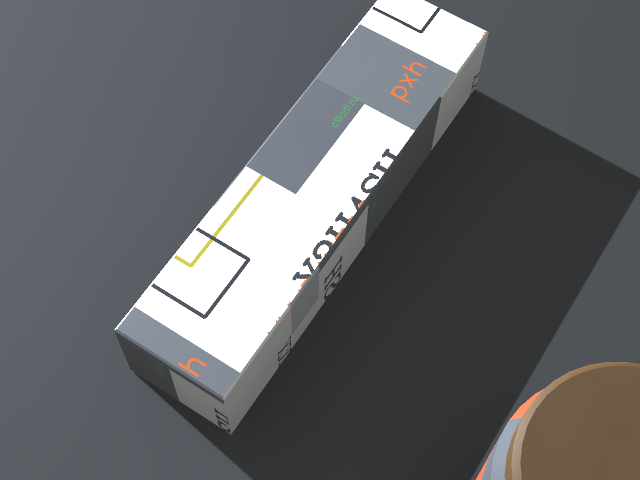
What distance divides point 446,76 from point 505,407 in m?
0.131

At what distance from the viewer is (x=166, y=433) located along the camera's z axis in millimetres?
387

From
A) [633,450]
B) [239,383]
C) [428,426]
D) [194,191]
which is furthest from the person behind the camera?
[194,191]

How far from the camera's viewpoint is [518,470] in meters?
0.277

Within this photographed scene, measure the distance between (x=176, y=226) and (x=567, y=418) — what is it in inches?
7.82

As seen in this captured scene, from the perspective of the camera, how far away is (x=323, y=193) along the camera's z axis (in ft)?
1.275

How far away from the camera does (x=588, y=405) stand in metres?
0.285

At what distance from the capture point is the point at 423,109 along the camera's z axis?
0.407 metres

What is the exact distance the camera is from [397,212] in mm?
431

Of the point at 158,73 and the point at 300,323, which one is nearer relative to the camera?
the point at 300,323

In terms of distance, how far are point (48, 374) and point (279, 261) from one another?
101 mm

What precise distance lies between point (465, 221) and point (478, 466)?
4.03 inches

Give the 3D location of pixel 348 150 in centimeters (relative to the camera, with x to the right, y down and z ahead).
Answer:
(1.1, -3.4, 39.8)

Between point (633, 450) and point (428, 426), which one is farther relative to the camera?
point (428, 426)

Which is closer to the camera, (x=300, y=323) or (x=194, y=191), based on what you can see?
(x=300, y=323)

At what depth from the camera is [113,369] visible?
1.307ft

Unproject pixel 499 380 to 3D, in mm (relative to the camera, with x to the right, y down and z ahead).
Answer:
(69, 54, 398)

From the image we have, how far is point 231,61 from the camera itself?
466 mm

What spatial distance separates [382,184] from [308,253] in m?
0.043

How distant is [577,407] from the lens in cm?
28.5

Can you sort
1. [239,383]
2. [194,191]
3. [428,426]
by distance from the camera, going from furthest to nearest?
[194,191]
[428,426]
[239,383]

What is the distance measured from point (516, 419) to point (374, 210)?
0.418 ft

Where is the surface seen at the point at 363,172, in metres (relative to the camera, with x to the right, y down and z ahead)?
(0.016, -0.025, 0.393)
